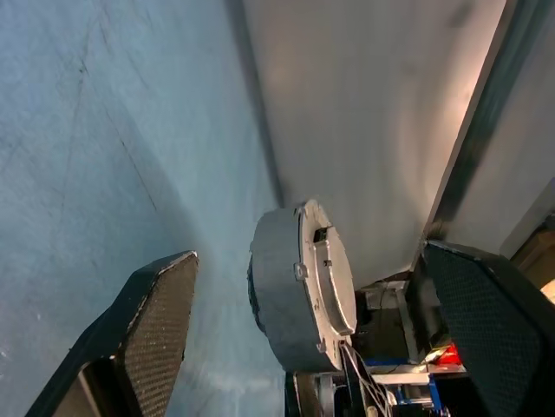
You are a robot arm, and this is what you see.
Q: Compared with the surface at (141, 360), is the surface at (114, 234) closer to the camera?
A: No
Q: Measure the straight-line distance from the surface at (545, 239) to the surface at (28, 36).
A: 0.682 m
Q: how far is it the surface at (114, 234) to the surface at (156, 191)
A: 0.055 m
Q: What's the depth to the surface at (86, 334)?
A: 0.068 m
